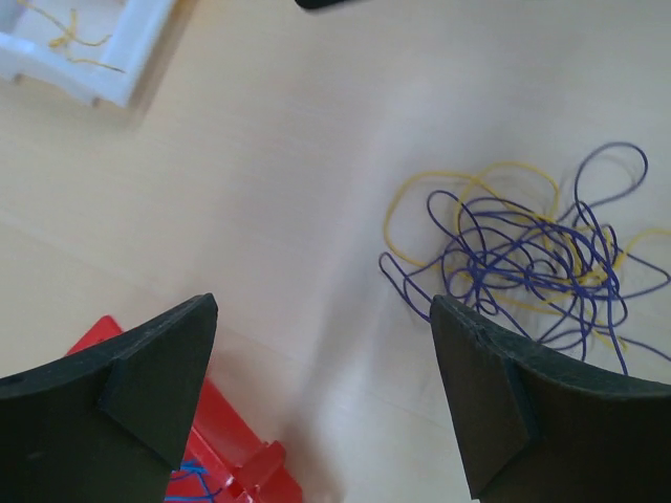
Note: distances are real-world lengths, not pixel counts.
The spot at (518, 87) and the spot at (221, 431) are 12.4 in apart.
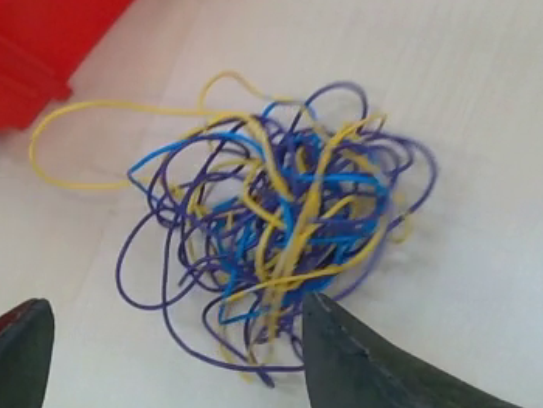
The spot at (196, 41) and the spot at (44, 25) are 2.9 in apart.
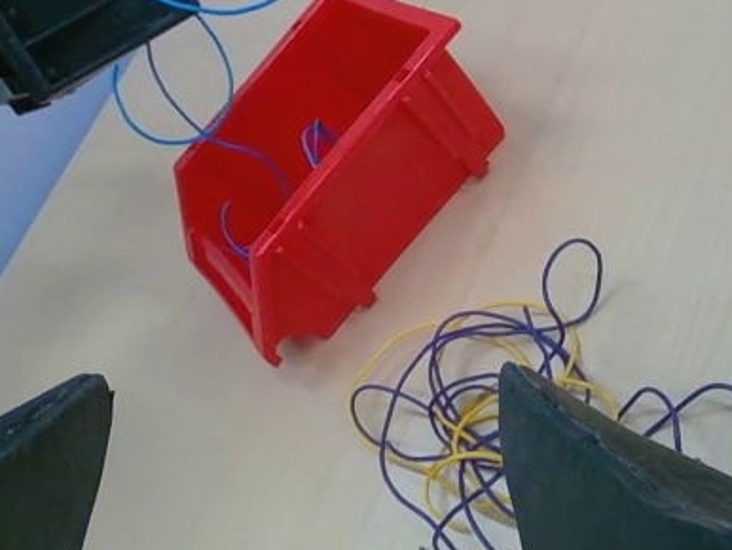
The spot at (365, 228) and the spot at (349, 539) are 5.8 in apart.
